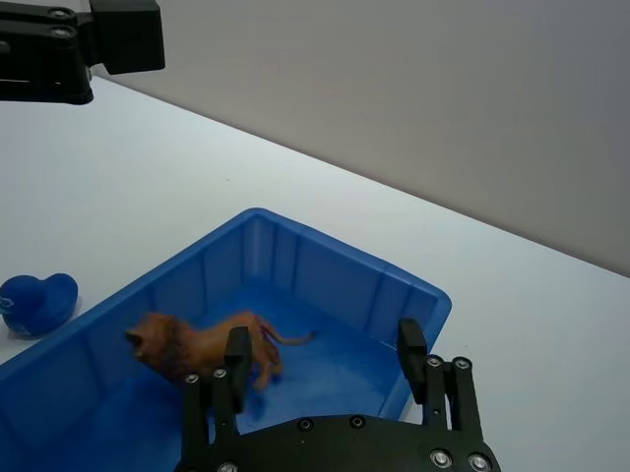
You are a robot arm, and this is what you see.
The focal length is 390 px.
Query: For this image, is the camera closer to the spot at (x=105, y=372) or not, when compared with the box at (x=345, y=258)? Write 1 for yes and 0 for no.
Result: 1
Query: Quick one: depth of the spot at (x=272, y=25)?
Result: about 21.2 in
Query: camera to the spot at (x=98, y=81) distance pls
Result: about 28.6 in
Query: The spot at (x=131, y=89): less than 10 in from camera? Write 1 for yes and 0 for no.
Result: 0
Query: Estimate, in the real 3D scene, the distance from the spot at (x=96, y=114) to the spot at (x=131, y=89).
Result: about 4.9 in
